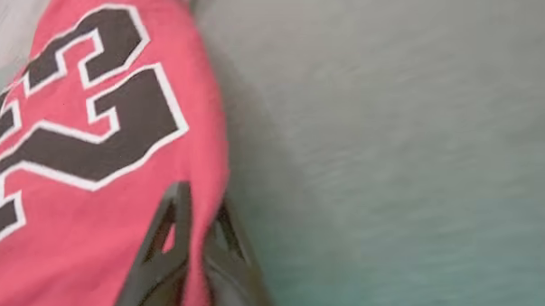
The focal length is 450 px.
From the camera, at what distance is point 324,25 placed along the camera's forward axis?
0.198 m

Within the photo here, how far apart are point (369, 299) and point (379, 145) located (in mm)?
50

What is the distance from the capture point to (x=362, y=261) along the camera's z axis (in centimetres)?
13.2

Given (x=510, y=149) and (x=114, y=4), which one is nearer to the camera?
(x=510, y=149)

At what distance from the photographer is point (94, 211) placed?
0.383 feet

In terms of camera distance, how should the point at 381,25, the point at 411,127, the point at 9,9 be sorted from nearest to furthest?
the point at 411,127
the point at 381,25
the point at 9,9

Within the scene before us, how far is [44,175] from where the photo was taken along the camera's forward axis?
12.9 cm

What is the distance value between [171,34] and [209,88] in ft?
0.111

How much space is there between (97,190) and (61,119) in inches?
1.55

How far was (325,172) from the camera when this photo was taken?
0.152 m

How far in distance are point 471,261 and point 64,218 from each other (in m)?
0.109

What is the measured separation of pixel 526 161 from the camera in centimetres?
13.5

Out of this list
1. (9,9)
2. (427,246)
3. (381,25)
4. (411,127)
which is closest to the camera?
(427,246)

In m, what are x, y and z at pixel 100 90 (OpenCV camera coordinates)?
(-0.058, -0.021, 0.144)

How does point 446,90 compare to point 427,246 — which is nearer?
point 427,246

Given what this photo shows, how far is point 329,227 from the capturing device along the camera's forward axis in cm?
14.0

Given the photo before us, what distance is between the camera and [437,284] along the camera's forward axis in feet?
0.403

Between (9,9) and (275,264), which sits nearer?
(275,264)

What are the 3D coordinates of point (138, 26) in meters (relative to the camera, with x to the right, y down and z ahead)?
(-0.048, -0.046, 0.156)

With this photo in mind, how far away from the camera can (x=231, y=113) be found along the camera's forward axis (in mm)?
183

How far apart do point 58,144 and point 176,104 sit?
0.143 ft

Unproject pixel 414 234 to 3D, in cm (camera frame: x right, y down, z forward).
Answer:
(3.8, 2.2, 13.2)

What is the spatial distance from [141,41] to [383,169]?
0.090 meters
